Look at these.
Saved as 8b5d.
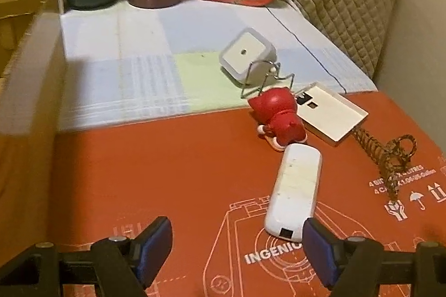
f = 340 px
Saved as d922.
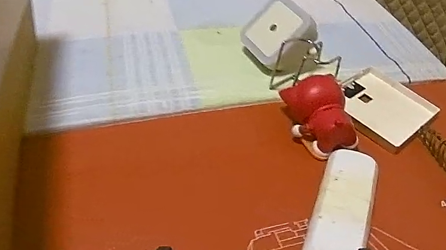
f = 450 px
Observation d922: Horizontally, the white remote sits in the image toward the right.
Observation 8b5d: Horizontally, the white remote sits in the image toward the right.
